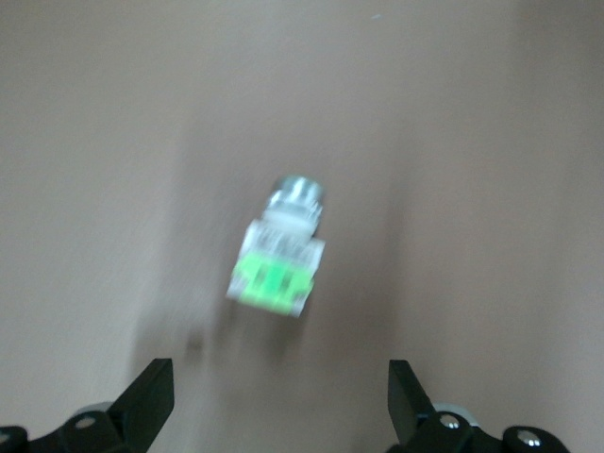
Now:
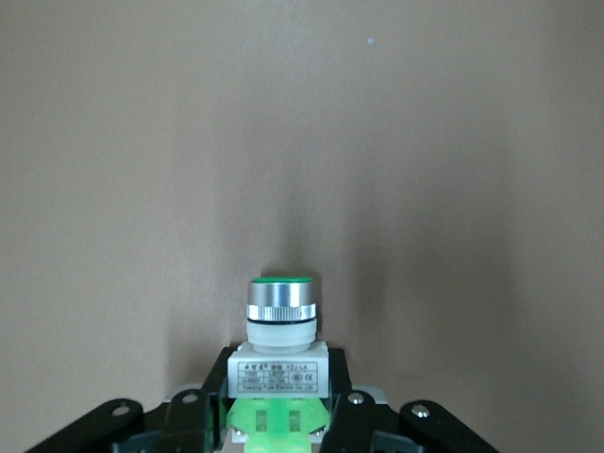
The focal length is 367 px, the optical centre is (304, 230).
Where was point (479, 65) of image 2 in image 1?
[448, 58]
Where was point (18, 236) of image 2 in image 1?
[53, 87]
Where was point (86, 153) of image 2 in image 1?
[131, 36]
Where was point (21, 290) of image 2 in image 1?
[47, 133]
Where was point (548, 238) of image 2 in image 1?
[471, 187]
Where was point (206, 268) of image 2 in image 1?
[218, 151]
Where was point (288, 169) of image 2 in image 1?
[298, 93]
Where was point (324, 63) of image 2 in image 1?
[339, 24]
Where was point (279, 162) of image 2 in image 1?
[292, 86]
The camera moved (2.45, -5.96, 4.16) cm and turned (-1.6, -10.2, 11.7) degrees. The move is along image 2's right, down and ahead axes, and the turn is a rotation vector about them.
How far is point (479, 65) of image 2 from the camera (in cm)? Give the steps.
In image 1: (448, 58)
Lens distortion: small
Corrected for the turn = (448, 58) rotated by (1.6, 10.2, -11.7) degrees = (488, -5)
Parallax in y = -5 − 65 = -70 px
Pixels from centre = -5 − 230 = -235 px
Depth = (focal length × move down − pixels from centre × move ahead) ÷ parallax = (367 × (-5.96) − (-235) × 4.16) ÷ (-70) = (-2187.32 − (-977.6)) ÷ (-70) = -1209.72 ÷ (-70) = 17.3 cm
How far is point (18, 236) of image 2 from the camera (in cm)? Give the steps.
In image 1: (53, 87)
Lens distortion: small
Corrected for the turn = (53, 87) rotated by (1.6, 10.2, -11.7) degrees = (116, 133)
Parallax in y = 133 − 236 = -103 px
Pixels from centre = 133 − 230 = -97 px
Depth = (focal length × move down − pixels from centre × move ahead) ÷ parallax = (367 × (-5.96) − (-97) × 4.16) ÷ (-103) = (-2187.32 − (-403.52)) ÷ (-103) = -1783.8 ÷ (-103) = 17.3 cm
